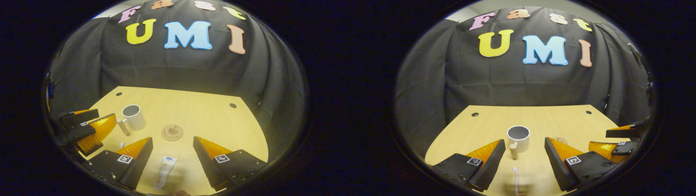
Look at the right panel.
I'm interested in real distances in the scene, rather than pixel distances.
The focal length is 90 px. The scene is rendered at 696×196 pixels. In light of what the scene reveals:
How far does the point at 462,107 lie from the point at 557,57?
1.09 m

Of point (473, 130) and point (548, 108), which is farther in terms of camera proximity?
point (548, 108)

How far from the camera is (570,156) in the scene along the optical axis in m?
0.07

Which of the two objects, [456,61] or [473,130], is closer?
[473,130]

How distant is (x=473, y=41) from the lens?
1.713 ft

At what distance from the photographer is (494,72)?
0.66 metres

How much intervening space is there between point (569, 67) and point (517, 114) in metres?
0.61

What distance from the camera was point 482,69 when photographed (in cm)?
64.6

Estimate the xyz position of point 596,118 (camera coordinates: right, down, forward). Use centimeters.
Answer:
(55.4, 15.4, 47.0)

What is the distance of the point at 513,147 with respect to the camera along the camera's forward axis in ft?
0.73

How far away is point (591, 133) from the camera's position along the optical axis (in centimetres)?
34.3

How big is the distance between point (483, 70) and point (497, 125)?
52.3 centimetres

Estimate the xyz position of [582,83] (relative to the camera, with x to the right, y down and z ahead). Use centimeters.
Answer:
(54.9, -17.4, 65.1)

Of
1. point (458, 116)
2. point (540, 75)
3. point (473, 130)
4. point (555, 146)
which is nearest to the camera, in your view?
point (555, 146)

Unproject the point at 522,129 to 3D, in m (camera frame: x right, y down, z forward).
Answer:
(0.001, 0.129, 0.324)

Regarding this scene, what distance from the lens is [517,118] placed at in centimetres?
53.8

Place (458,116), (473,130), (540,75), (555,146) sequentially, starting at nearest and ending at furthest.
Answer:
(555,146), (473,130), (458,116), (540,75)

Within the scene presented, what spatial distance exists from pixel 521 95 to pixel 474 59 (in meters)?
0.56

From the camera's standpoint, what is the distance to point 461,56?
1.894 ft

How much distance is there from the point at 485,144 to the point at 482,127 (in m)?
0.14

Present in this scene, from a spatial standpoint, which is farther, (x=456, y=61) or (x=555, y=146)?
(x=456, y=61)

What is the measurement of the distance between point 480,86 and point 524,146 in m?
0.66

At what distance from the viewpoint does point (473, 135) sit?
0.36 m
